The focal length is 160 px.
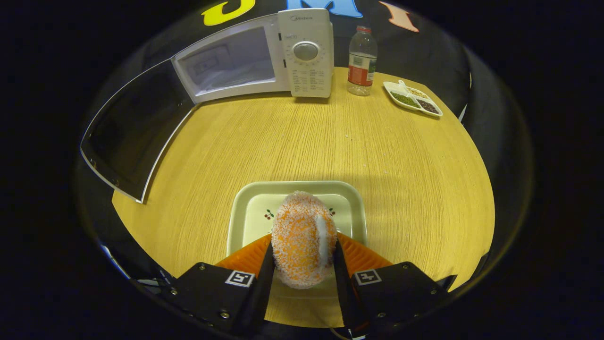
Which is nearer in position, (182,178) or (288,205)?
(288,205)

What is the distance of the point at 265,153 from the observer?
0.729ft

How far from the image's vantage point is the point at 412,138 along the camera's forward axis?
213mm

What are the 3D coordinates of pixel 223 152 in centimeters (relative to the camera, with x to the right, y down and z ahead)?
(-13.7, -4.1, 23.3)

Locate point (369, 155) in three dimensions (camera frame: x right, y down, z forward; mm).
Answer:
(97, -30, 204)

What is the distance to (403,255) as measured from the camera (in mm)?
126

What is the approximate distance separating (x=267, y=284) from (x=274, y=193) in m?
0.126

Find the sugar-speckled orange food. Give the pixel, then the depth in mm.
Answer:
(303,238), 109 mm

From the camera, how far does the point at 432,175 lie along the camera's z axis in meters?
0.173

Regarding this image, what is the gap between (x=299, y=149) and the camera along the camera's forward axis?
220mm

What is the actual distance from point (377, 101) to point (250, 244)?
377 millimetres

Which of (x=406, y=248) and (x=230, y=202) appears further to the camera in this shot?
(x=230, y=202)

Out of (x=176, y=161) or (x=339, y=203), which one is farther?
(x=176, y=161)

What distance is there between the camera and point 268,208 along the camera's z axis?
0.580ft

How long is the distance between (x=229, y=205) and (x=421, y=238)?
262 millimetres

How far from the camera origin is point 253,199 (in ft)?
0.603

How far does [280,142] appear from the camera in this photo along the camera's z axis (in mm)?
232

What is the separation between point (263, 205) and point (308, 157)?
0.321 ft
